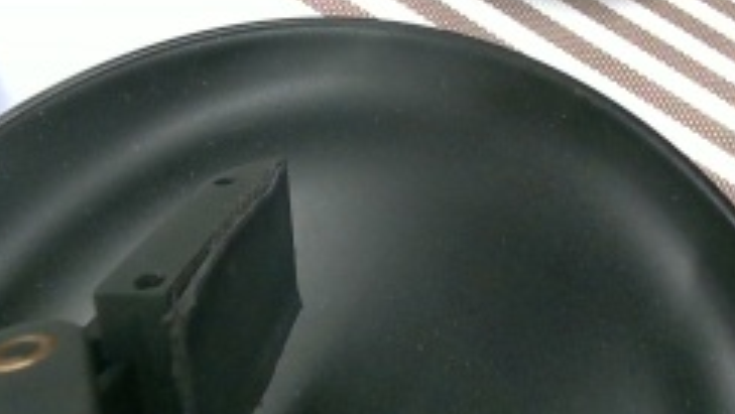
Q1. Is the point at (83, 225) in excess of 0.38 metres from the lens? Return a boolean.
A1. false

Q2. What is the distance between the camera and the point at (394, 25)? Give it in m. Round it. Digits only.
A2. 0.17

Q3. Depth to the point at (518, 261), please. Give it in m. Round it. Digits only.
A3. 0.17

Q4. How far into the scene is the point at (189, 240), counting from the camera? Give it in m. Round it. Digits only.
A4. 0.08

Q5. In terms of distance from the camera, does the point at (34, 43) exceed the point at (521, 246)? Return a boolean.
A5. true

